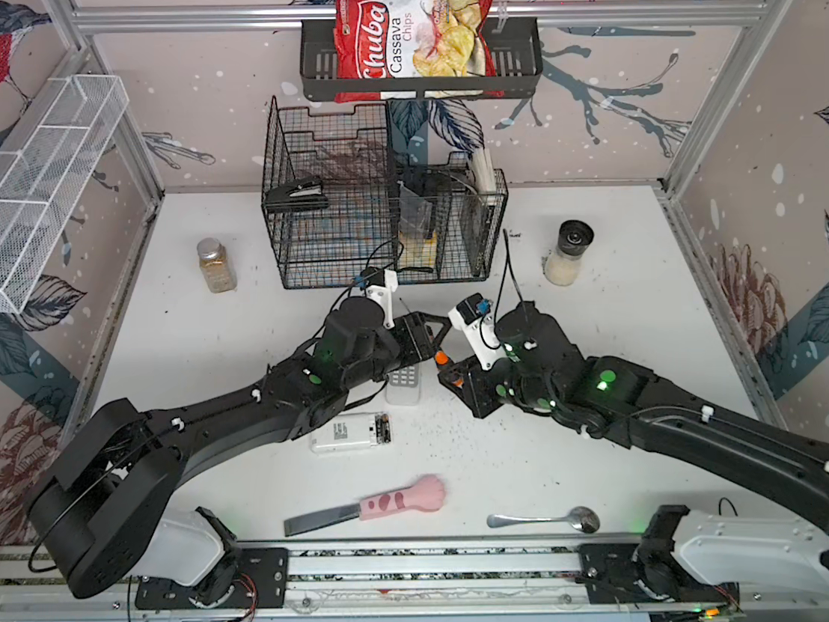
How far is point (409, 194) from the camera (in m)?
0.988
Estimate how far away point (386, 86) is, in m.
0.894
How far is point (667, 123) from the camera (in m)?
1.158
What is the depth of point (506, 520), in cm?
79.6
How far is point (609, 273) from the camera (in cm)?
108.9
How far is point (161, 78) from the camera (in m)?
1.066
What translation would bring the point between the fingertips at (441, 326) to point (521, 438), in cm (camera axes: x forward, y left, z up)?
5.9, -13.5, -19.0
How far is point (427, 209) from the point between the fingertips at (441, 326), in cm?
25.0
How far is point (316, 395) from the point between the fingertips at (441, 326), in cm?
25.7
